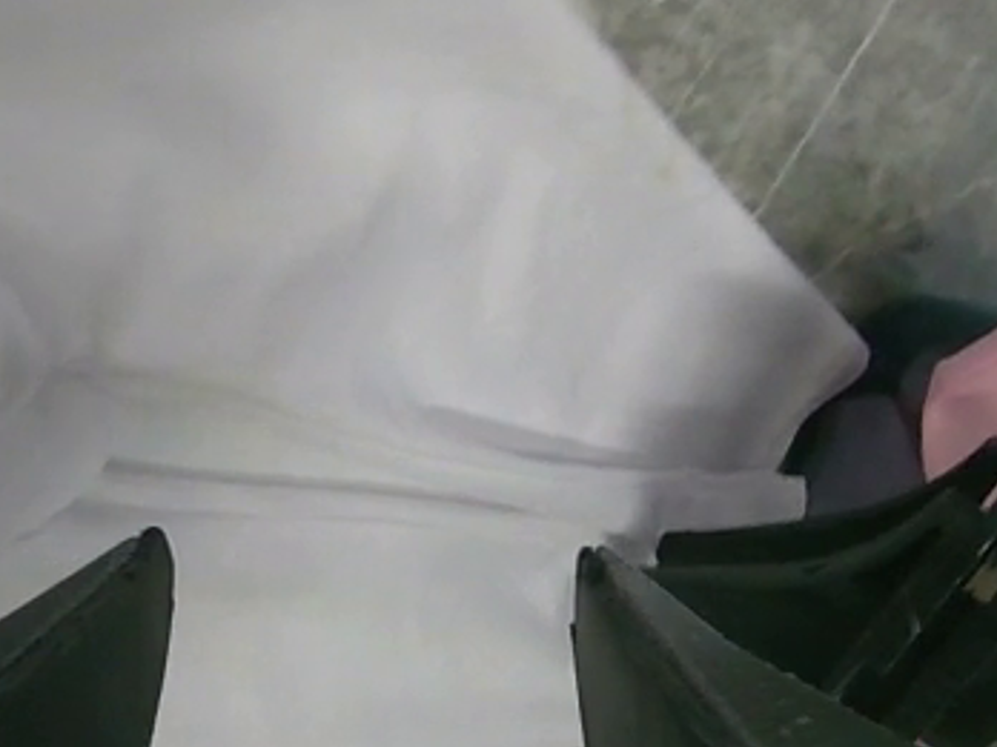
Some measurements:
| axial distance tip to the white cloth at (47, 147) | 7.7 cm |
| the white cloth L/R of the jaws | left |
